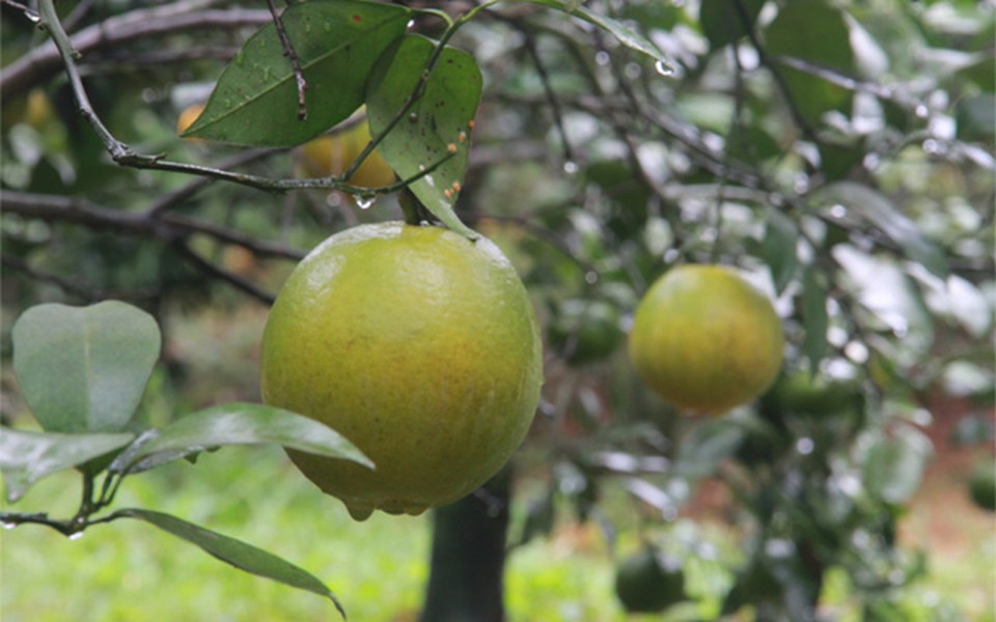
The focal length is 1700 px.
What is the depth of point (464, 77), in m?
0.469
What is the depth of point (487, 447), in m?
0.453
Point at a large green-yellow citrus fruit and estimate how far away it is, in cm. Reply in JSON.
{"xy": [406, 362], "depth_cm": 44.1}
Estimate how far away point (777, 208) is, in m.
0.722
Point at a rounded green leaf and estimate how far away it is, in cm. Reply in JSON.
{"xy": [84, 364], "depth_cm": 44.7}
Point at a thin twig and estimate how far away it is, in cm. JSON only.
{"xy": [547, 88], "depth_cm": 78.1}
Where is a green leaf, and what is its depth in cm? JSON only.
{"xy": [238, 433], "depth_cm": 39.0}
